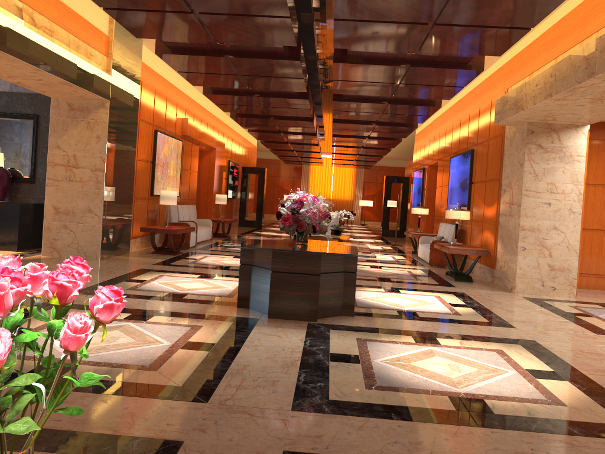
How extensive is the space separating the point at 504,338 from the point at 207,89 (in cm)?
763

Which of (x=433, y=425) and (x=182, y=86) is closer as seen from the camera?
(x=433, y=425)

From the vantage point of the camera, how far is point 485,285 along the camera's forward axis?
899 centimetres

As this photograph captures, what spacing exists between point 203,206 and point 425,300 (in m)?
10.9

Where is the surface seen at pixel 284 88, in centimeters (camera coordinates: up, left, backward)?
(216, 33, -965)

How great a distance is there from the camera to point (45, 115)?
33.2 feet

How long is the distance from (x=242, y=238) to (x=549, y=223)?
197 inches

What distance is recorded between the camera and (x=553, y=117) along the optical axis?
783cm

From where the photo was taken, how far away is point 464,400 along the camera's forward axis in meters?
3.48

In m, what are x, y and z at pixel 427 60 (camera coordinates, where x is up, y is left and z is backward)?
(2.09, -1.79, -7.52)

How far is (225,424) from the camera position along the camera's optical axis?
2877 mm

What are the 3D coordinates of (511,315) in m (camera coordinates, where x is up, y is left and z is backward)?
(-1.36, -2.61, -6.52)

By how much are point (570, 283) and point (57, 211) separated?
8.57m

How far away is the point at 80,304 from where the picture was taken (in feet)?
18.2

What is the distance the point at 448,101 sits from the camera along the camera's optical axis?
14105mm

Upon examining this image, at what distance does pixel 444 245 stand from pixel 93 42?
6970mm

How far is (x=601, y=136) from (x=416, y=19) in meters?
5.55

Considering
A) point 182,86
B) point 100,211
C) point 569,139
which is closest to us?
point 569,139

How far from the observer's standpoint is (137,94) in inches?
402

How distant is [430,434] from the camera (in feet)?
9.59

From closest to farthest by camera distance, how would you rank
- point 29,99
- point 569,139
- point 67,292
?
point 67,292
point 569,139
point 29,99

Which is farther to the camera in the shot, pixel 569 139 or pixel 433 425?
pixel 569 139

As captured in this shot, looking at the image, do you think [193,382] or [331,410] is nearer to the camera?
[331,410]
